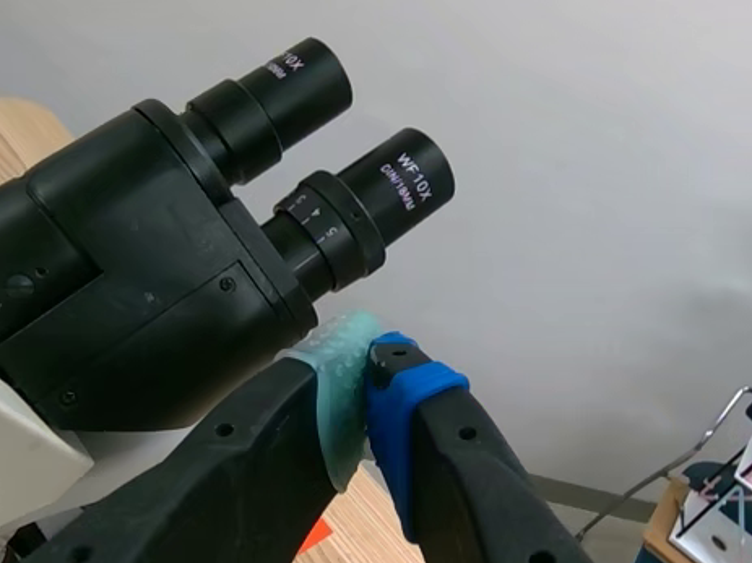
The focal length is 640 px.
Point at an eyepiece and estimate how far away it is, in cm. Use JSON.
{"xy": [247, 119], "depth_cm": 20.2}
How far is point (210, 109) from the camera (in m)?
0.199
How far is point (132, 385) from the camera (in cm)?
16.2
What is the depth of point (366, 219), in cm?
18.9
